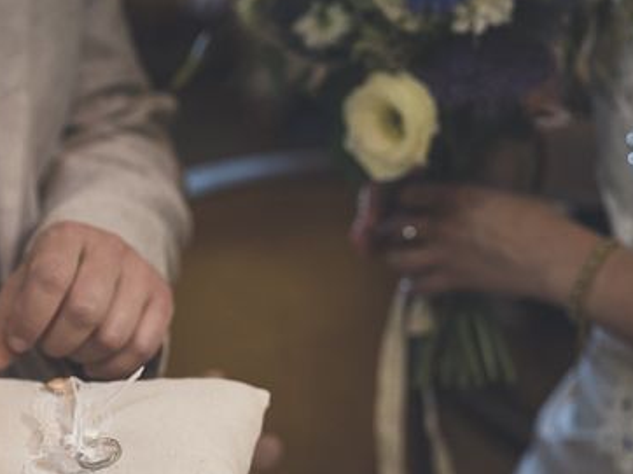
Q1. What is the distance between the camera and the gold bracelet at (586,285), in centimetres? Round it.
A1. Roughly 109 centimetres

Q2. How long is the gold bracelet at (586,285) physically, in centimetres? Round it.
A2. Roughly 6 centimetres

